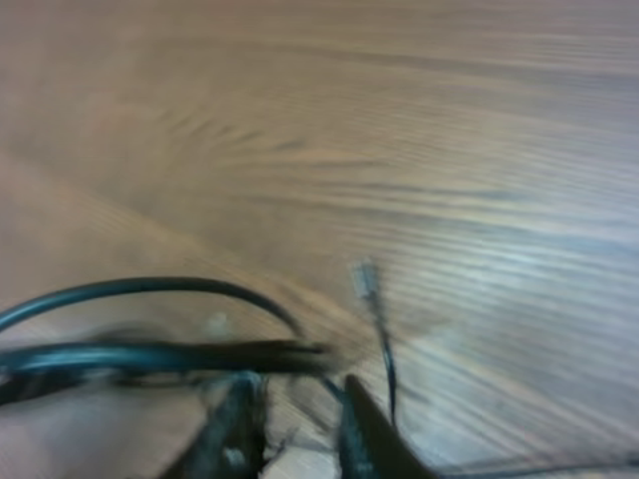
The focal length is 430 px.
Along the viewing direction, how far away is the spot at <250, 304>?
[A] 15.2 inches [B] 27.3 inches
A
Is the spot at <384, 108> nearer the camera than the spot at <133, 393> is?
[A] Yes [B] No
A
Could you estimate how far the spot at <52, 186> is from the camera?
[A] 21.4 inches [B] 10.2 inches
A
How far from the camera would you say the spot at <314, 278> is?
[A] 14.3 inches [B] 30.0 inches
A
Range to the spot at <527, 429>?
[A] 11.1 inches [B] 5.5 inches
A
